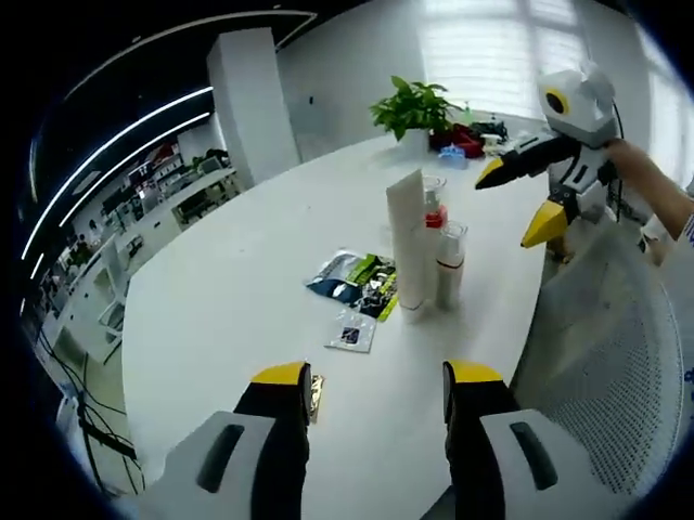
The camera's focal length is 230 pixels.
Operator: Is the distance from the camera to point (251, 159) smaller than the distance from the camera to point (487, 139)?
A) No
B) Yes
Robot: A)
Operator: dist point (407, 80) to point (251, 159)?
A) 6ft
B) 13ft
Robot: A)
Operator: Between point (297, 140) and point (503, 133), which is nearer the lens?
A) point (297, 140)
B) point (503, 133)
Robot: B)
